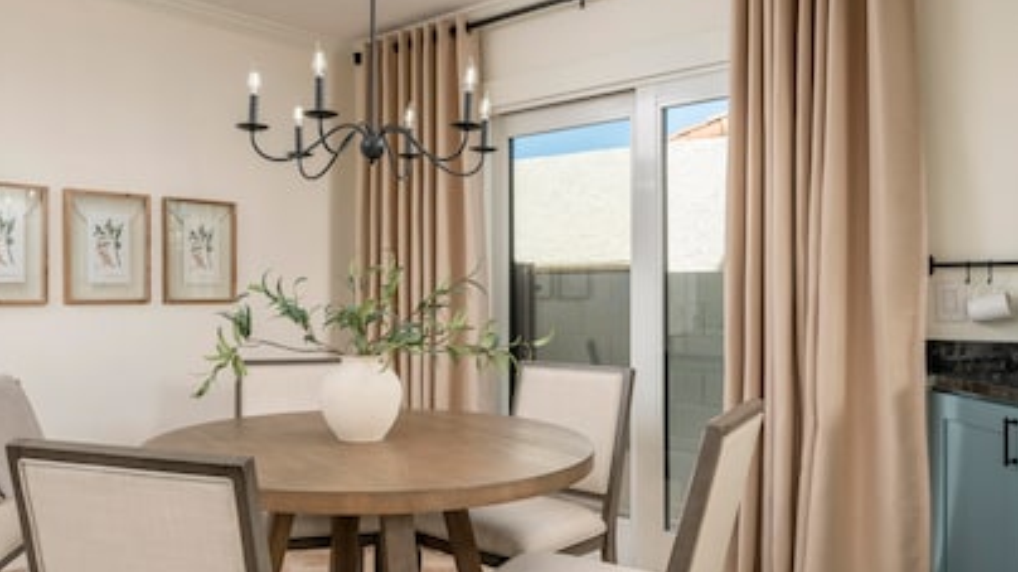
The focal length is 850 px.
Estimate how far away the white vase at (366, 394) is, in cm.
229.9
